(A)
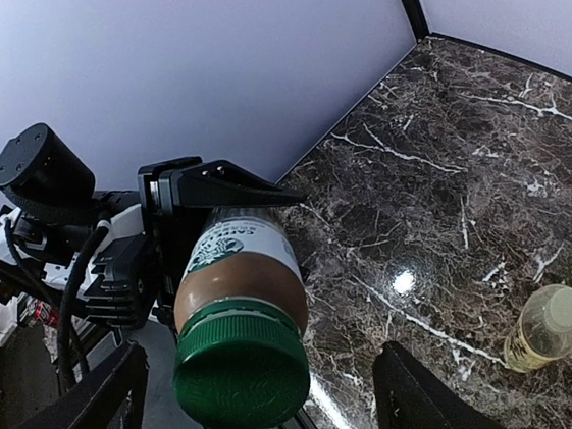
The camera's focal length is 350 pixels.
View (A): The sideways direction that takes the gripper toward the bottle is right.
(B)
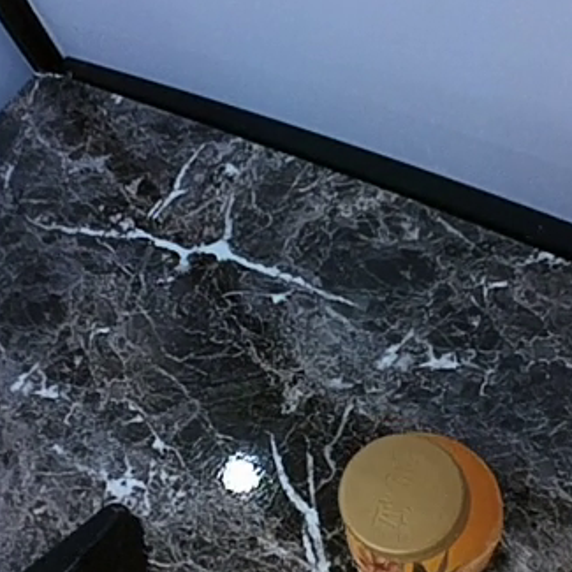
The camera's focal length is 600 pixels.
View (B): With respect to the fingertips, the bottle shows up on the right side of the frame.
